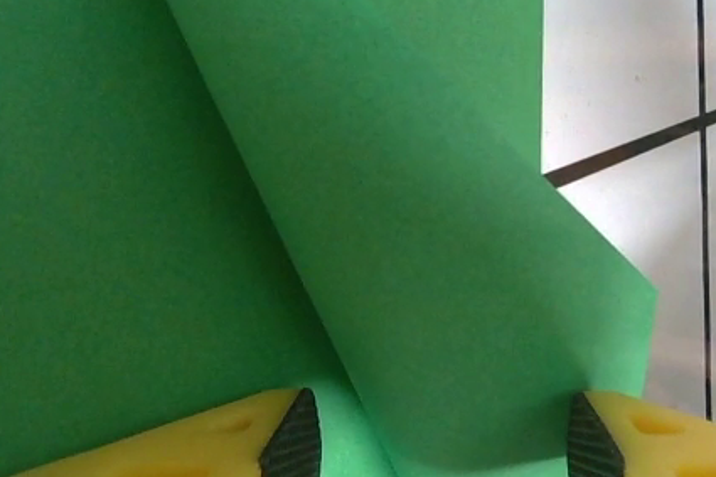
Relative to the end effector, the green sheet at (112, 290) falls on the left.
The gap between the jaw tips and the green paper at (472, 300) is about 2.1 centimeters.
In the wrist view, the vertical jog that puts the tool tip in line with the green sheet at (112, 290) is 2.6 centimeters up.
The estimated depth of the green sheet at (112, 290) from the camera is 7.8 centimeters.
